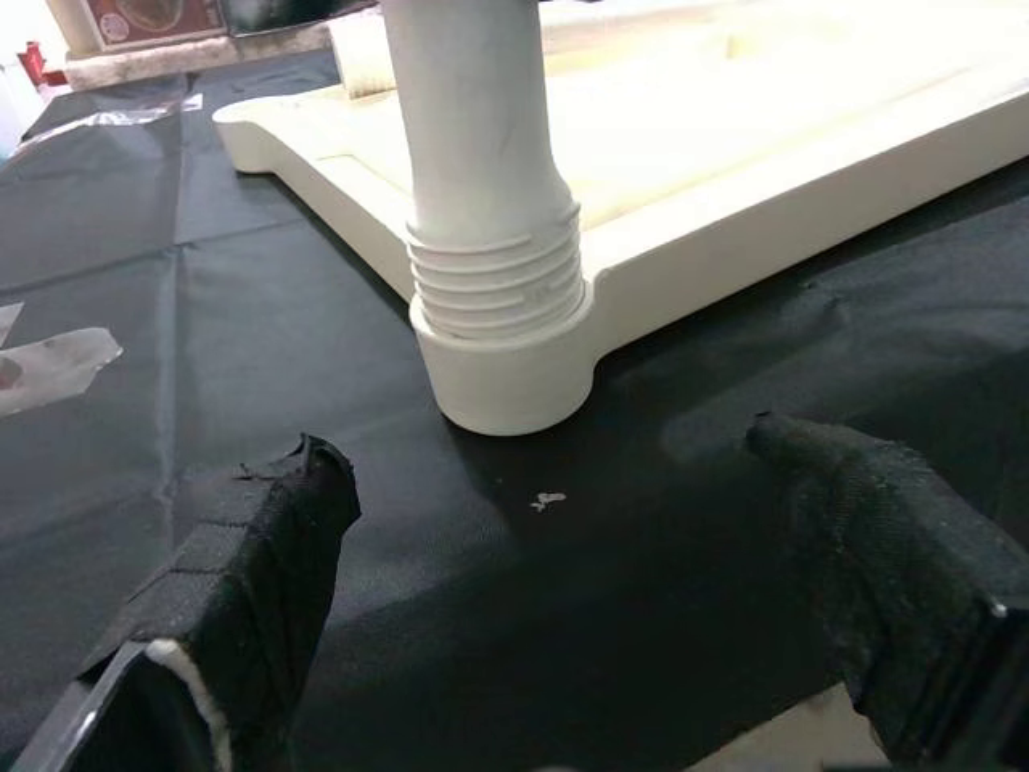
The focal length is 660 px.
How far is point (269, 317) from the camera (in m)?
0.27
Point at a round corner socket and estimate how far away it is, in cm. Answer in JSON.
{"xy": [512, 386], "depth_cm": 17.8}
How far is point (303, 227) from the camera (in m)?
0.34
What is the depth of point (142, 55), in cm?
98.1
